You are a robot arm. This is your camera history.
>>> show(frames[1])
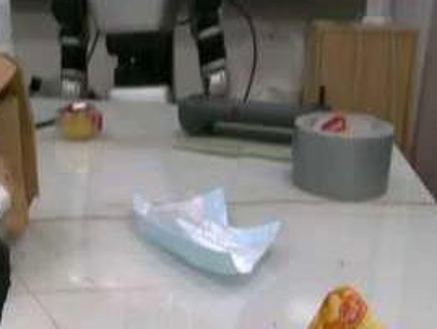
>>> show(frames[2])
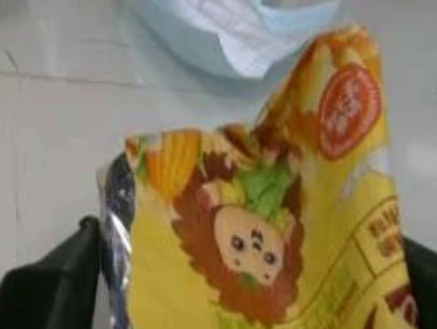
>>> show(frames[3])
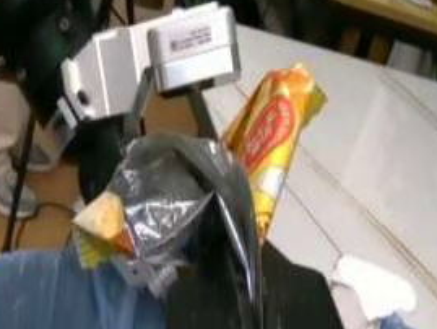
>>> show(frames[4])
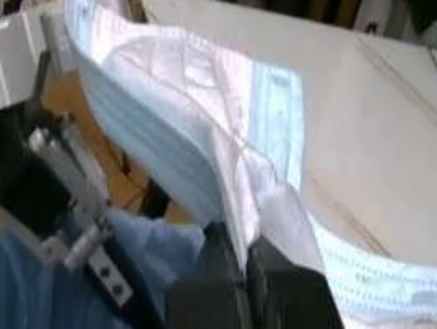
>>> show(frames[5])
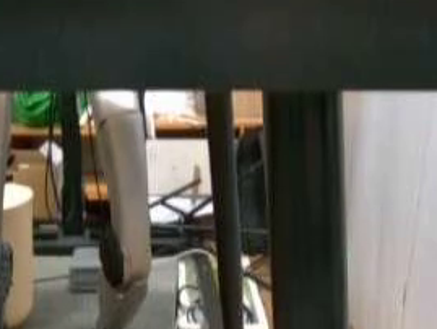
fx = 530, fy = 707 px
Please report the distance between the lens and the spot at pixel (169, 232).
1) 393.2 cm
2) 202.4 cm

2) 202.4 cm

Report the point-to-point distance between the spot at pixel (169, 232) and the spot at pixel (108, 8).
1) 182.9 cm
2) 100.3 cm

1) 182.9 cm

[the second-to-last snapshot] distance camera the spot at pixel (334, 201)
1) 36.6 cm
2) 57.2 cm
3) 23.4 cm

2) 57.2 cm

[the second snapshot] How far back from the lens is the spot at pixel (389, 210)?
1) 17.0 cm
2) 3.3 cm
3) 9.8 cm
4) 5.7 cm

3) 9.8 cm

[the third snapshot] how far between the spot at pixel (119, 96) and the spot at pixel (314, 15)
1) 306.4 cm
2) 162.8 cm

2) 162.8 cm

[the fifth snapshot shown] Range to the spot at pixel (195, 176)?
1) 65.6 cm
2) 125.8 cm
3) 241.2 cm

3) 241.2 cm

